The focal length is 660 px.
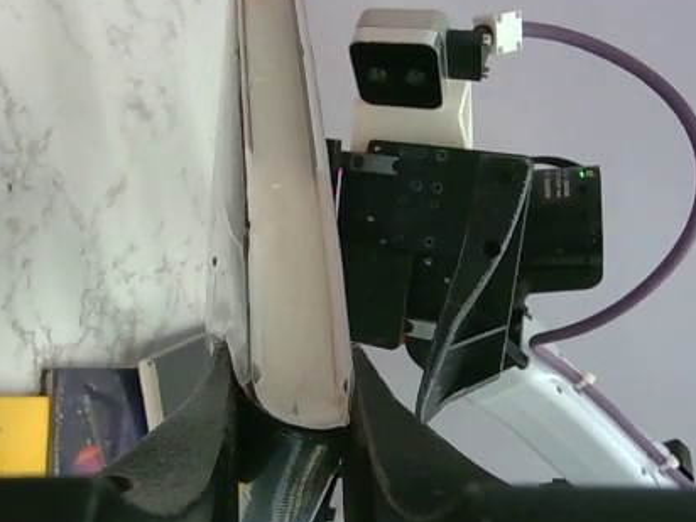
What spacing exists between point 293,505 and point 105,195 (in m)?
0.51

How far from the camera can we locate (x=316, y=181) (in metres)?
0.14

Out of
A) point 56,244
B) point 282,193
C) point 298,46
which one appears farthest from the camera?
point 56,244

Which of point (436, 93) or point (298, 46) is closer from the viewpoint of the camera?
point (298, 46)

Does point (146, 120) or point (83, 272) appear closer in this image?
point (83, 272)

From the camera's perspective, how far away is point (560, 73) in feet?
2.57

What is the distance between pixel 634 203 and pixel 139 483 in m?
0.80

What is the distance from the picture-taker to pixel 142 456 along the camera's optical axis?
8.2 cm

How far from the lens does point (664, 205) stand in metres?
0.78

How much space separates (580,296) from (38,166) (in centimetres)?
62.5

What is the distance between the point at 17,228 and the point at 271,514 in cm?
43.9

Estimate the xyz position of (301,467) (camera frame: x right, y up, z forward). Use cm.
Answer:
(-0.9, -3.7, 12.0)

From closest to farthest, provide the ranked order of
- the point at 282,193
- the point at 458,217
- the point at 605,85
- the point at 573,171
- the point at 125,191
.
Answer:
the point at 282,193, the point at 458,217, the point at 573,171, the point at 125,191, the point at 605,85

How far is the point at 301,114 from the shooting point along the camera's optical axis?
0.15 meters

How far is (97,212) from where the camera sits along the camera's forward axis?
0.57 meters

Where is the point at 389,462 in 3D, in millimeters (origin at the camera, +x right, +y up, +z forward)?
(5, -25, 81)

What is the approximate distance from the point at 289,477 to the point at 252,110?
0.08m

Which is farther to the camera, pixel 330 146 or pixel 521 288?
pixel 521 288

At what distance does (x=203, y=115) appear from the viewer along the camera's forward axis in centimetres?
74.6

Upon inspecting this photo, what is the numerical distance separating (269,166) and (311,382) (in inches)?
1.95

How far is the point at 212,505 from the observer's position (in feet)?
0.27

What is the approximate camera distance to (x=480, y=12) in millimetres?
799

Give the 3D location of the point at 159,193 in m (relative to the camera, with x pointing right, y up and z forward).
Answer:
(-0.190, 0.068, 0.659)
